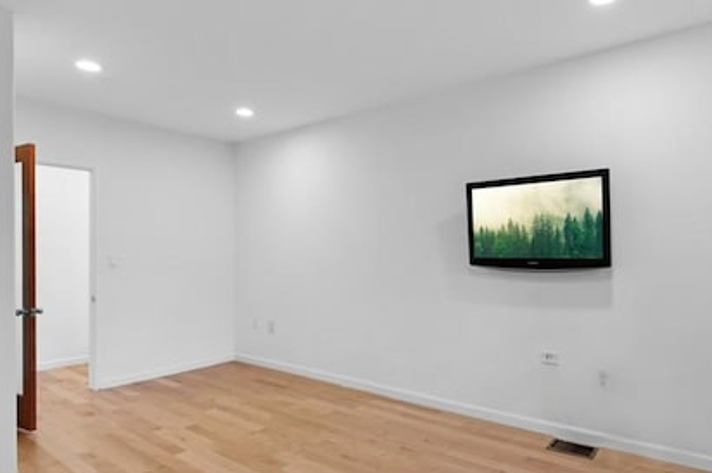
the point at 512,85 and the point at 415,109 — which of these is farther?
the point at 415,109

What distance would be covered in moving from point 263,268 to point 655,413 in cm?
425

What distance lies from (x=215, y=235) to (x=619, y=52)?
15.3ft

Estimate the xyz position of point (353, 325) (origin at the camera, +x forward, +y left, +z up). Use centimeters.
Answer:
(467, 0, -88)

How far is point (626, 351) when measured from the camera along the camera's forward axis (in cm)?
286

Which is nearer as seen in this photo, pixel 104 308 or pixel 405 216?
pixel 405 216

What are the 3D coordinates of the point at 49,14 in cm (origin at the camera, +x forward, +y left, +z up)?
(302, 171, 125)

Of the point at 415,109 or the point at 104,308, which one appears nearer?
the point at 415,109

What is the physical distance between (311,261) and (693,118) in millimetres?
3650

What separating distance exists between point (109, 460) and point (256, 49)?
2.85 m

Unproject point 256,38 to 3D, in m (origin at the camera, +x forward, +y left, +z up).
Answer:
(3.21, 0.61, 1.26)

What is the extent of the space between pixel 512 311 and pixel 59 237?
5544 mm

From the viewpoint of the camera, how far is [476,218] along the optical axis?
363 centimetres

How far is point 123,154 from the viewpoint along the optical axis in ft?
17.2

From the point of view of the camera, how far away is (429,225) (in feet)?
13.3

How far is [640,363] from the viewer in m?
2.80

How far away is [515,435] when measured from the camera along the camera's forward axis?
10.6 ft

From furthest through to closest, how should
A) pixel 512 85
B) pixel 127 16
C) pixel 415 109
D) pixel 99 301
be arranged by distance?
pixel 99 301
pixel 415 109
pixel 512 85
pixel 127 16

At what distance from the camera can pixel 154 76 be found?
395 centimetres

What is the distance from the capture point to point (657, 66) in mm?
2799

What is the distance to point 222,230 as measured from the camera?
6024mm

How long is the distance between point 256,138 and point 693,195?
4.63 m

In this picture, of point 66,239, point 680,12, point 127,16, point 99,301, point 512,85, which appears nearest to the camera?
point 680,12
